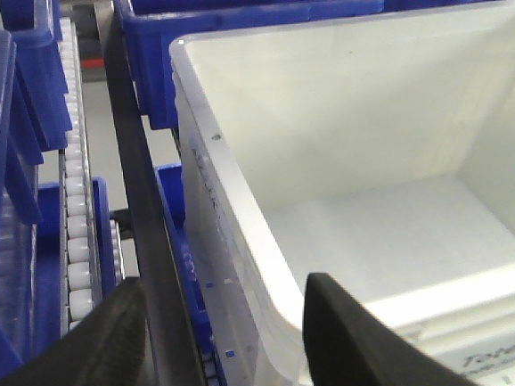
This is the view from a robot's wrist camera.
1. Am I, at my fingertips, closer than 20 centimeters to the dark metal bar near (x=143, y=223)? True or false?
false
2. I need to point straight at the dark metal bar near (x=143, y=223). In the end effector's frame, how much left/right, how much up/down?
8.6 centimeters to the left and 14.1 centimeters down
